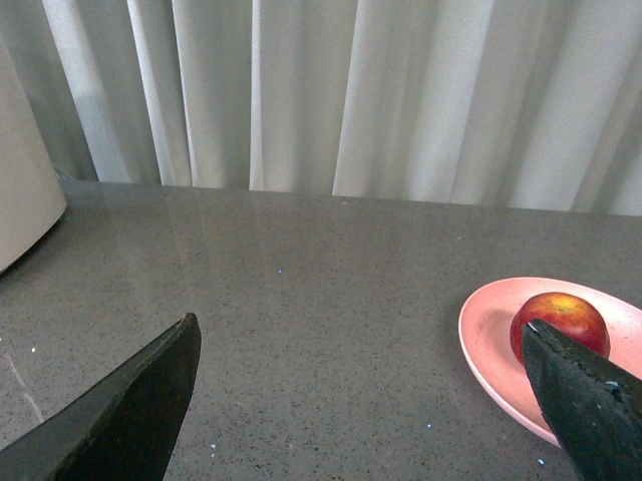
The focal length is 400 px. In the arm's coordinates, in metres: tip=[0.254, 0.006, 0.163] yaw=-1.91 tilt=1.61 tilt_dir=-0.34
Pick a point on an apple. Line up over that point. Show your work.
Apple: pixel (563, 316)
Spot straight below the gripper: below the picture
Offset right in the picture ≈ 0.212 m
Offset up in the picture ≈ 0.203 m
Picture right, in the arm's axes = (cos(yaw), sin(yaw)) = (cos(-1.91), sin(-1.91)) = (-0.333, -0.943)
Picture up, in the arm's axes = (-sin(yaw), cos(yaw)) = (0.943, -0.333)
Move = offset right × picture right + offset up × picture up = 0.212 × (-0.333, -0.943) + 0.203 × (0.943, -0.333) = (0.121, -0.268) m
Goal = tip + move = (0.254, 0.006) + (0.121, -0.268) = (0.375, -0.262) m
Length of the move = √(0.121² + (-0.268)²) = 0.294 m
Already lined up (within 0.02 m)? 0.294 ≥ 0.02, so no
